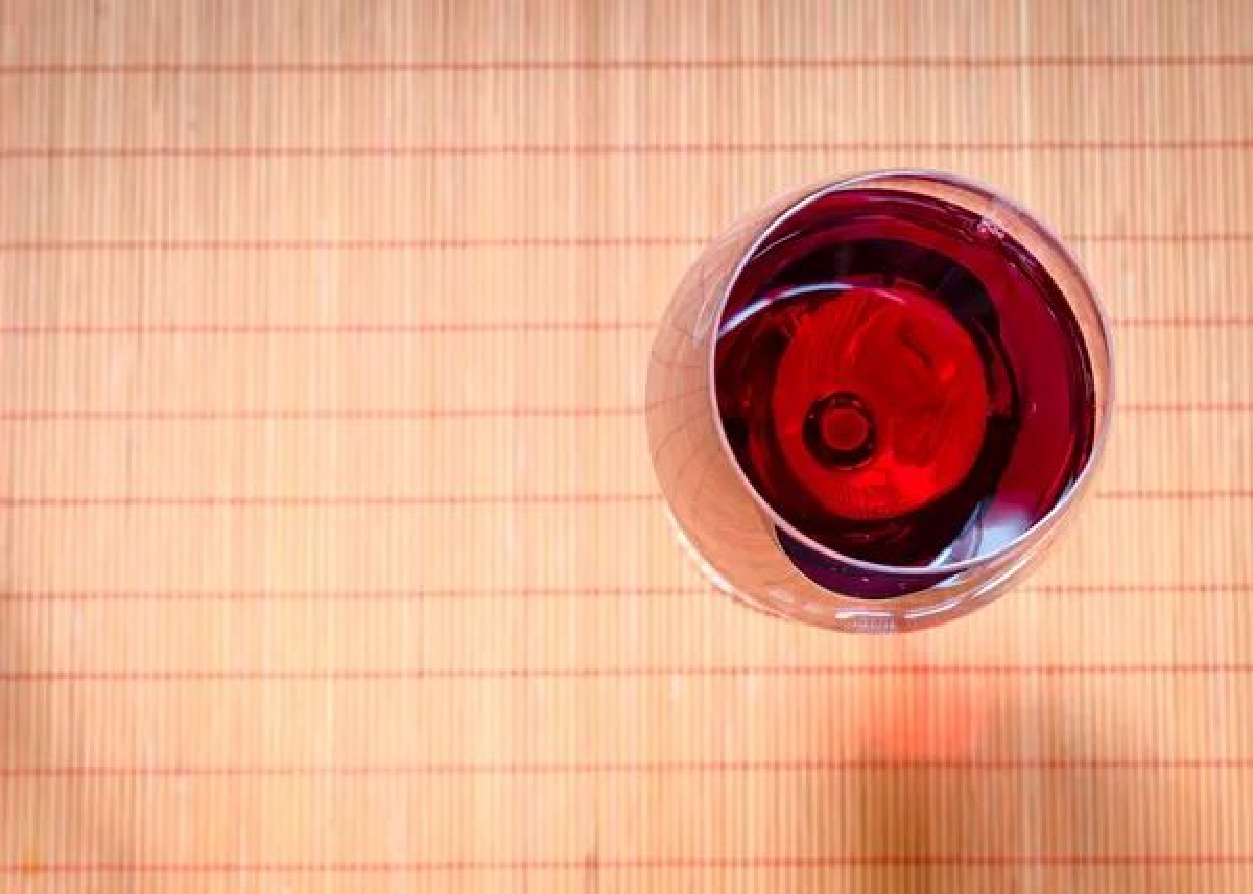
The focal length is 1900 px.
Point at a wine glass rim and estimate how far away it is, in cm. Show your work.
Location: (1051, 243)
Edges: (834, 180), (1005, 552)
Span in pixels = √((1005 − 834)² + (552 − 180)²) = 409 px
Real span ≈ 6.8 cm
Depth = focal length × real span / span in pixels = 1900 × 6.8 / 409 = 31.6 cm
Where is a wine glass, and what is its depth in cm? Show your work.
Location: (880, 402)
Edges: (692, 556), (1064, 247)
Span in pixels = √((1064 − 692)² + (556 − 247)²) = 484 px
Real span ≈ 8.8 cm
Depth = focal length × real span / span in pixels = 1900 × 8.8 / 484 = 34.5 cm
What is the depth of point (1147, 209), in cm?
40.0
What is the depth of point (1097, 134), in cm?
40.0
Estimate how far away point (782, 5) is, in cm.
40.2
